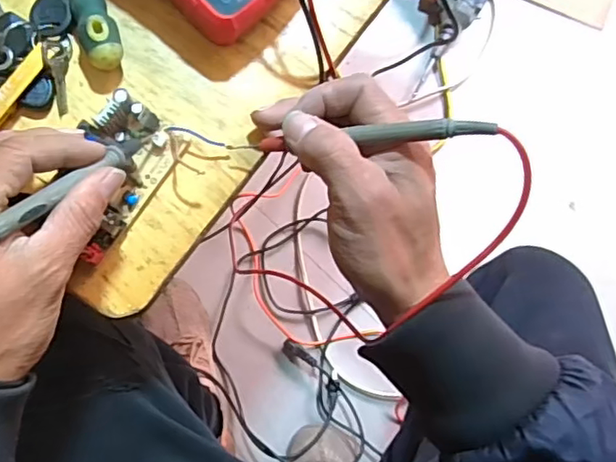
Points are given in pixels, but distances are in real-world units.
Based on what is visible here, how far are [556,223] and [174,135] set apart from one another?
874 millimetres

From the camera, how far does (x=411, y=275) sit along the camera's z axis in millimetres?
306

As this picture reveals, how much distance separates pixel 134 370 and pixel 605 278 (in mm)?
885

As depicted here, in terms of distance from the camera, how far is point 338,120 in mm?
324

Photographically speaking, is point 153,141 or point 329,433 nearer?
point 153,141

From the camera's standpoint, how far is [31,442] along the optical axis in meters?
0.362

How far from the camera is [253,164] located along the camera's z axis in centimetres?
35.7

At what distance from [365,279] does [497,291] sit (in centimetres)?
37.3

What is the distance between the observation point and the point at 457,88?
0.998 metres

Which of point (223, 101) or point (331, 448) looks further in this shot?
point (331, 448)

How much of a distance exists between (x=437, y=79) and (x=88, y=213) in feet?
2.629

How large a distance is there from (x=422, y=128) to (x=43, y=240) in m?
0.191

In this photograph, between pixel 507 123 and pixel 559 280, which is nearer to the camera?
pixel 559 280

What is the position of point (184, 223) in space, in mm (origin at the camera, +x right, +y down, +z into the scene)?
(-78, -5, 345)

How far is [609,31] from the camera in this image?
1028mm

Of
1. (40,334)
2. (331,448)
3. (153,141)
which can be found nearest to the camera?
(40,334)

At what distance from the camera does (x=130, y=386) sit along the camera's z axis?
1.305 ft

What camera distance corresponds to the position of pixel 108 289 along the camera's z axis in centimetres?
33.3

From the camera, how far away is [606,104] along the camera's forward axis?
1.034 metres

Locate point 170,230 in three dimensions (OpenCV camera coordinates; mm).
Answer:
(-86, -1, 343)

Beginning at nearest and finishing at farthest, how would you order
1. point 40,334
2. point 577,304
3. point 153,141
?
point 40,334 → point 153,141 → point 577,304

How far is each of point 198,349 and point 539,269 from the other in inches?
17.17

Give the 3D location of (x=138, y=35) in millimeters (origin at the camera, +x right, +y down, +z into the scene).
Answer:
(-111, -127, 353)
